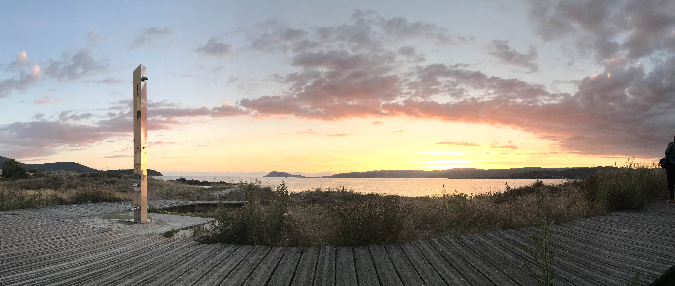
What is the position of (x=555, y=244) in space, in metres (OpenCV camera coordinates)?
(1.26, 0.59, 2.03)

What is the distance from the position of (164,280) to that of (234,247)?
1104mm

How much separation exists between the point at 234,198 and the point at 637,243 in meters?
13.7

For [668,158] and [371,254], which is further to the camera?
[668,158]

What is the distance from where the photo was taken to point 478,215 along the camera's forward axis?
6.30 m

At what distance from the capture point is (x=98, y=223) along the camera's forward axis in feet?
21.4

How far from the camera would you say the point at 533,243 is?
13.9 feet

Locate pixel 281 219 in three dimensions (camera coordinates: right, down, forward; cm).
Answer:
(-75, 103, 487)

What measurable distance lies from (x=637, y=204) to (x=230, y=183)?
25487 mm

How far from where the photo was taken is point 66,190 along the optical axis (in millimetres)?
18459

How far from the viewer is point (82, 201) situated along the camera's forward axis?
10106 mm

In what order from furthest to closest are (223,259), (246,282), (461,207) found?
(461,207) → (223,259) → (246,282)

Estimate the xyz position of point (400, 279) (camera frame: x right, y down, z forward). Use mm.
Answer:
(555, 1203, 3136)

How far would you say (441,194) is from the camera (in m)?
14.9

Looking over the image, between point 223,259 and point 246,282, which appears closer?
point 246,282

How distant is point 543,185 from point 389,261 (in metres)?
13.0

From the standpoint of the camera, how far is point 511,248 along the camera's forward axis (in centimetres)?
403

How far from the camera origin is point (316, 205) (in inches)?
418

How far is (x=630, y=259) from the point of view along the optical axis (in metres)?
3.63

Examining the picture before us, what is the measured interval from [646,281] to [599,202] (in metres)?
4.85

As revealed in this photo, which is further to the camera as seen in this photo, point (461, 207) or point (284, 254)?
point (461, 207)

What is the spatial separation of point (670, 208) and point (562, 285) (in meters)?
7.09

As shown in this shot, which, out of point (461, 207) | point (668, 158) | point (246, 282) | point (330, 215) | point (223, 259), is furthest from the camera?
point (668, 158)
